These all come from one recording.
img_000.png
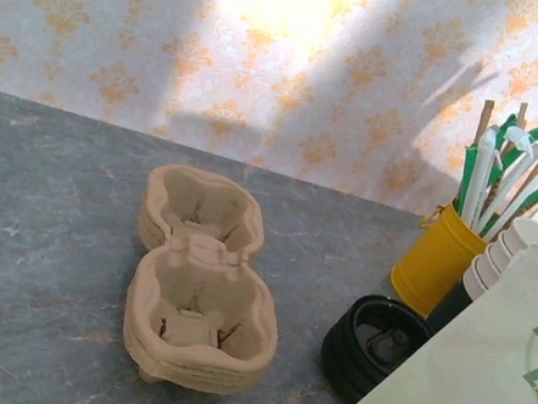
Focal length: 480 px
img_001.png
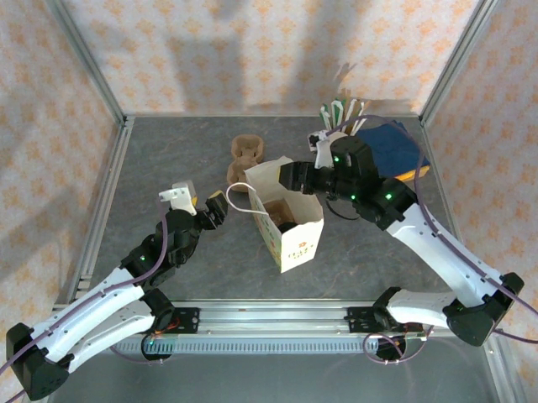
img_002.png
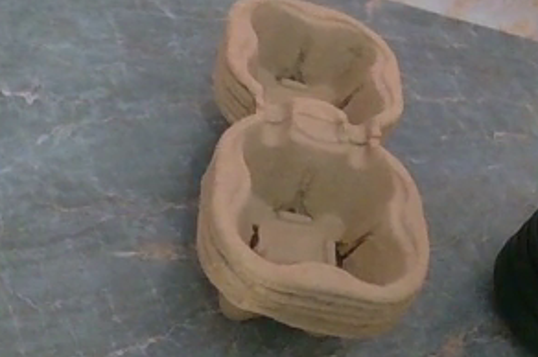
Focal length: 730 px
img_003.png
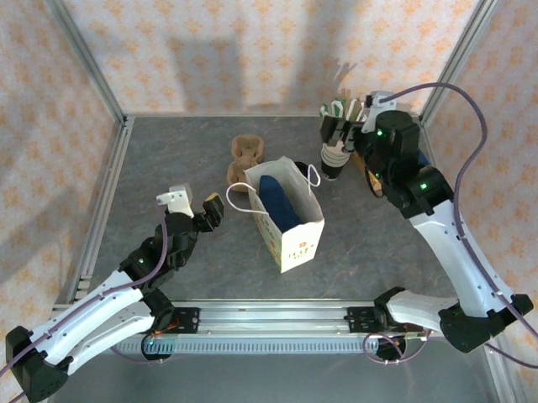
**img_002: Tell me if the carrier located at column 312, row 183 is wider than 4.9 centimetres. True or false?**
true

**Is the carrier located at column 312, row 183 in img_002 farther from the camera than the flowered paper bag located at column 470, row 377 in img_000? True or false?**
true

